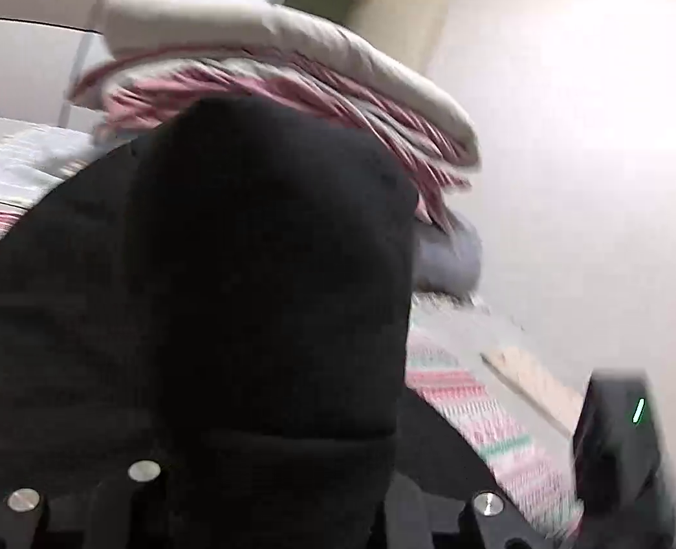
Prompt: From where this photo was taken, how far away is the surface at (306,226)? Answer in cm. Answer in JSON.
Response: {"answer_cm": 6}

Prompt: Estimate the distance between the camera and the surface at (114,502). Answer in cm. Answer in JSON.
Response: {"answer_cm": 6}

Prompt: Of the surface at (239,407) and the surface at (189,26), which sits deeper in the scene? Answer in JSON.
Response: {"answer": "surface at (189,26)"}

Prompt: What's the distance to the surface at (264,469) from the camera position? Answer in cm. Answer in JSON.
Response: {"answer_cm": 6}

Prompt: Could you work out the distance between the surface at (239,407) and the surface at (114,502)? Answer in cm. Answer in JSON.
Response: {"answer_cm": 4}

Prompt: What depth does the camera see the surface at (301,400) at? Answer in cm. Answer in JSON.
Response: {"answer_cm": 6}

Prompt: Could you estimate how far the surface at (130,501) is from the camera? Answer in cm. Answer in JSON.
Response: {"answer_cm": 6}

